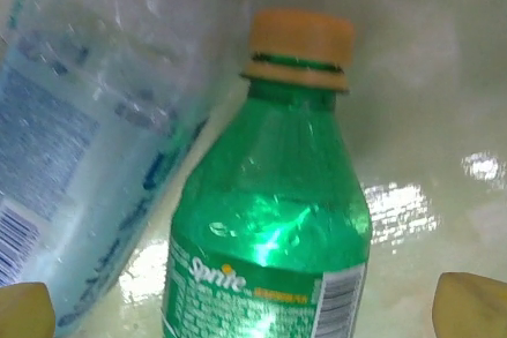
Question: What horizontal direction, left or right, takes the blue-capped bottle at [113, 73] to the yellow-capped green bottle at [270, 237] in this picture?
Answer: Right.

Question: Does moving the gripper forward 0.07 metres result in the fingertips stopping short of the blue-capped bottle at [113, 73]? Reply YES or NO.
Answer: NO.

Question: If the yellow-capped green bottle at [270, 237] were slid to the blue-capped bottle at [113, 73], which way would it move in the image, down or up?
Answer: Up.

